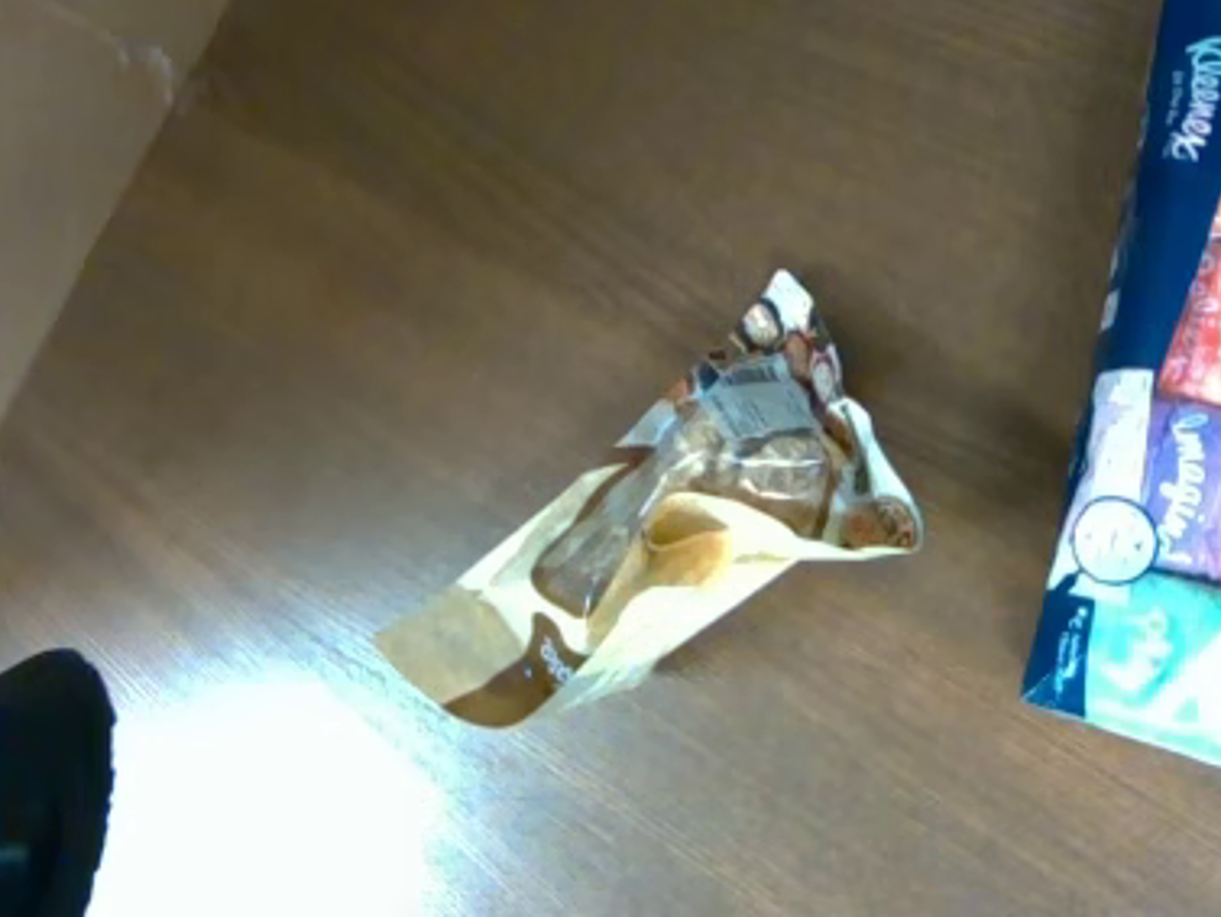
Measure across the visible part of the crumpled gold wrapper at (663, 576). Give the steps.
Real span ~ 17.7 cm
Edges: (497, 728), (856, 401)
Apparent span = sqrt((856 - 497)**2 + (728 - 401)**2) = 486 px
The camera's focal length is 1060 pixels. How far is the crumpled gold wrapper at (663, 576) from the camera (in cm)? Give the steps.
Distance = focal length * real span / apparent span = 1060 * 17.7 / 486 = 38.6 cm
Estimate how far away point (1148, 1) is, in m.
0.418
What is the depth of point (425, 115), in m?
0.518
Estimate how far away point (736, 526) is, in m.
0.392
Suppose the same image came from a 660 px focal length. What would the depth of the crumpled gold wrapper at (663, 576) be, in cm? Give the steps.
Distance = focal length * real span / apparent span = 660 * 17.7 / 486 = 24.0 cm
